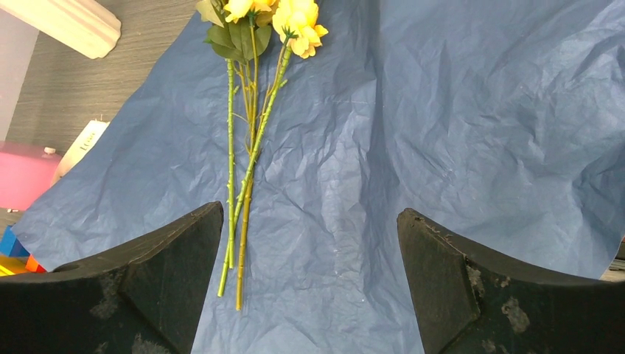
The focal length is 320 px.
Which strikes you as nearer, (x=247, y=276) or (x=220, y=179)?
(x=247, y=276)

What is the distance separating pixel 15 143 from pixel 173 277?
0.562 meters

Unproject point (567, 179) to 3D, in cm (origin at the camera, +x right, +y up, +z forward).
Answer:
(13.9, -0.1, 17.3)

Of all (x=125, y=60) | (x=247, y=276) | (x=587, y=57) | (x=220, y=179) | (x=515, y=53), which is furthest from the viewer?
(x=125, y=60)

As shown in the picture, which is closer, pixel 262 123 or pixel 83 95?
pixel 262 123

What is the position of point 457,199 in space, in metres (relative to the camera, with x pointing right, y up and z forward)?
(0.098, -0.015, 0.218)

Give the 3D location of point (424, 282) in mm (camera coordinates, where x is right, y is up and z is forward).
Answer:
(40, -38, 115)

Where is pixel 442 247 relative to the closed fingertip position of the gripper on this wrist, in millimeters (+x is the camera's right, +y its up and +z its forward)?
(43, -5, -50)

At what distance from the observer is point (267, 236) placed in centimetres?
34.8

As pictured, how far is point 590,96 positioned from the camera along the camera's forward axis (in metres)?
0.159

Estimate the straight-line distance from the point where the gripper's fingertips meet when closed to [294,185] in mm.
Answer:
195

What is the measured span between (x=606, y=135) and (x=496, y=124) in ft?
0.171

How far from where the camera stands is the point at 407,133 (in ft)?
0.792

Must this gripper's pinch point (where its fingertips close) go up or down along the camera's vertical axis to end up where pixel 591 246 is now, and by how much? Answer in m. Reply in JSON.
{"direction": "down", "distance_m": 0.020}

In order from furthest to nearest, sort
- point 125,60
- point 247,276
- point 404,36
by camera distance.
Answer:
point 125,60 > point 247,276 > point 404,36

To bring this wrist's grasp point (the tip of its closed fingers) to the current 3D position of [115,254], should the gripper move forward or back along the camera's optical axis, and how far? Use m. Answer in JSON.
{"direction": "back", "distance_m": 0.061}

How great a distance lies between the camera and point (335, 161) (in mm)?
318

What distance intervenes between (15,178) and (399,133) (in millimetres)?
513

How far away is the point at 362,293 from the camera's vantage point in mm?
294

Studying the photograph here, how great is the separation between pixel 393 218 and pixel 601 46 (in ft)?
0.524

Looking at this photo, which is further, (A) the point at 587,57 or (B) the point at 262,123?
(B) the point at 262,123

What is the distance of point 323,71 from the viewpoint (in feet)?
1.164

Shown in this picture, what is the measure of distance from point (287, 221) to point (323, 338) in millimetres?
120

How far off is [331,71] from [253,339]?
0.296 meters

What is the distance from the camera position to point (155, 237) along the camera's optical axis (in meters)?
0.101

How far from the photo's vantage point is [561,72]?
0.550ft

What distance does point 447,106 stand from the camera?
0.218 m
